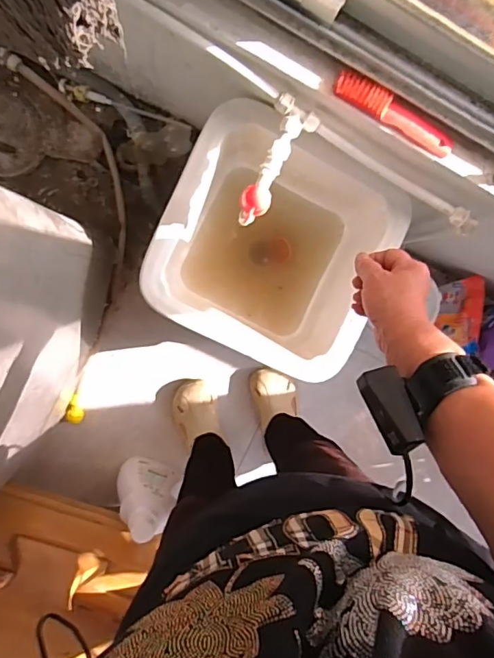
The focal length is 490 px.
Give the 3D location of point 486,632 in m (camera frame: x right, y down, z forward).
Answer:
(0.097, 0.124, 0.199)

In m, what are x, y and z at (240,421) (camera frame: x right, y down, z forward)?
(-0.015, 0.235, 1.247)

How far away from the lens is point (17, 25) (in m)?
0.523

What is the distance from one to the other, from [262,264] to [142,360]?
39.9cm

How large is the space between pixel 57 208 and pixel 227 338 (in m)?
0.602

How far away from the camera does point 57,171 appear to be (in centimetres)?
115.2

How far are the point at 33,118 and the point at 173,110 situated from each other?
1.039 feet

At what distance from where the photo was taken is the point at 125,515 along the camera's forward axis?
101.3cm

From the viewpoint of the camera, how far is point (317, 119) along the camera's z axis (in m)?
0.732

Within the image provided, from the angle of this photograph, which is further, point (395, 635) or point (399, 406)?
point (399, 406)

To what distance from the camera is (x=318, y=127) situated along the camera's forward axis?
2.420 ft

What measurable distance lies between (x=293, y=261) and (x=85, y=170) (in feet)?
1.734

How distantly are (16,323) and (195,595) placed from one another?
1.358 ft

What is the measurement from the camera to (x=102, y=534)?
1002 mm

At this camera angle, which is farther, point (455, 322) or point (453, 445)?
point (455, 322)

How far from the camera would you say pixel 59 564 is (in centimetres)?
86.2

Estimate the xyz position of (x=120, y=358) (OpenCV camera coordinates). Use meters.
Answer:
(-0.307, 0.072, 1.202)

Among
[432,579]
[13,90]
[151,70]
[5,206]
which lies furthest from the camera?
[13,90]

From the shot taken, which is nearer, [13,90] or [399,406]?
[399,406]

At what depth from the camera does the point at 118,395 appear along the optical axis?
3.991 ft

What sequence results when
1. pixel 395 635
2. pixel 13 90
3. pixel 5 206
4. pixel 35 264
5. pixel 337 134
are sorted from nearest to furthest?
pixel 395 635, pixel 5 206, pixel 35 264, pixel 337 134, pixel 13 90

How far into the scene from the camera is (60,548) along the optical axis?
901 millimetres

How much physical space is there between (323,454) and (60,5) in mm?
627
